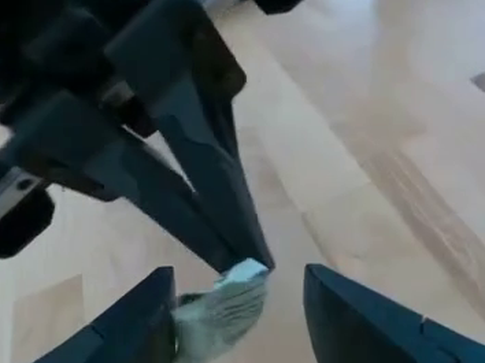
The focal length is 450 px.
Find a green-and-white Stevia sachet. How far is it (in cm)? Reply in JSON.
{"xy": [218, 314], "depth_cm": 10.2}
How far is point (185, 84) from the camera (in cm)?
12.7
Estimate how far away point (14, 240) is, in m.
0.187
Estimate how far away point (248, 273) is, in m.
0.109
